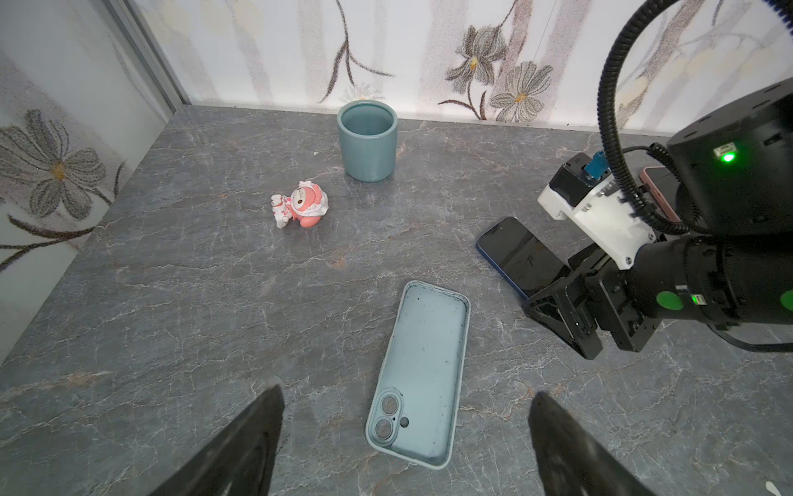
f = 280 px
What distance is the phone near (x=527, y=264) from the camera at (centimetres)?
Approximately 33.7 centimetres

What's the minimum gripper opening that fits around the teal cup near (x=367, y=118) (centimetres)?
Approximately 7.1 centimetres

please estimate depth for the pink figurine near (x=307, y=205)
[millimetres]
Approximately 317 millimetres

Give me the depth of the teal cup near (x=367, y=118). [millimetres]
Approximately 374 millimetres

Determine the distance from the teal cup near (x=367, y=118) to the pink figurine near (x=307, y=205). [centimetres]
Approximately 14.5 centimetres

